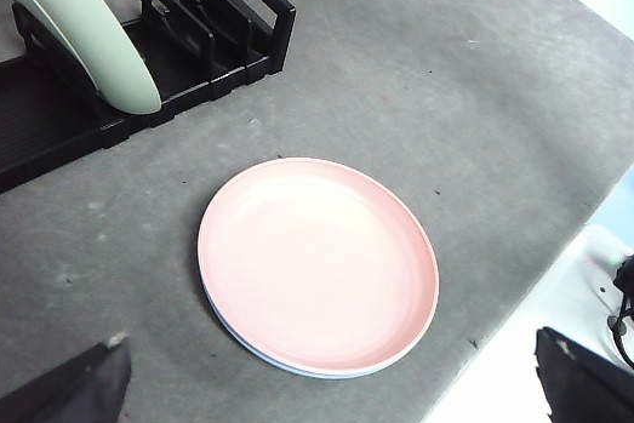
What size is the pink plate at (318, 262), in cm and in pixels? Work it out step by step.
Actual span ≈ 20.1 cm
Edge pixels: (230, 180), (404, 354)
Apparent span = √((404 - 230)² + (354 - 180)²) = 246 px
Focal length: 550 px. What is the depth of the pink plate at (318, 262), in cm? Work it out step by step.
Depth = focal length × actual span / apparent span = 550 × 20.1 / 246 = 44.9 cm
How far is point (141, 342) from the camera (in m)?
0.402
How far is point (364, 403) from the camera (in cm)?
42.2
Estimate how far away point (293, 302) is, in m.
0.446
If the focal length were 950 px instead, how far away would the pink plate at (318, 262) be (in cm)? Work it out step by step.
Depth = focal length × actual span / apparent span = 950 × 20.1 / 246 = 77.6 cm
